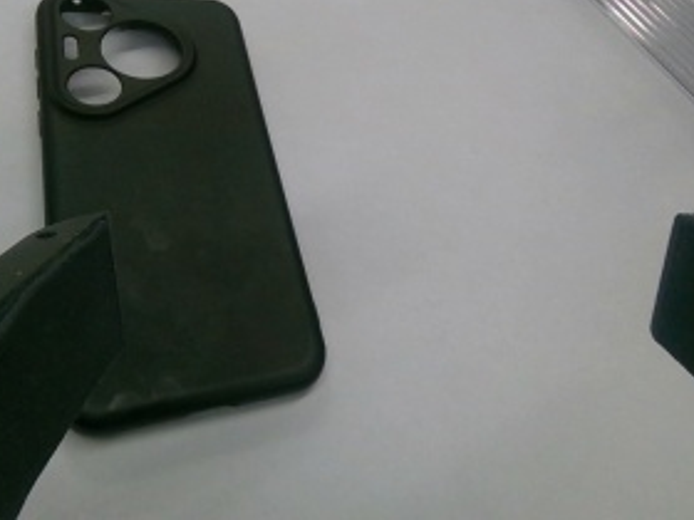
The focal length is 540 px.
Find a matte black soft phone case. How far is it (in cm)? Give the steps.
Location: (157, 157)
Opposite edges: (47, 214), (277, 178)
Span in the image = sqrt((277 - 47)^2 + (214 - 178)^2) = 233 px
Physical span ≈ 7.5 cm
Depth = focal length * physical span / span in the image = 540 * 7.5 / 233 = 17.4 cm
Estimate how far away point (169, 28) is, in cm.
20.9
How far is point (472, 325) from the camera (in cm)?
19.8
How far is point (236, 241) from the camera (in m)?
0.18
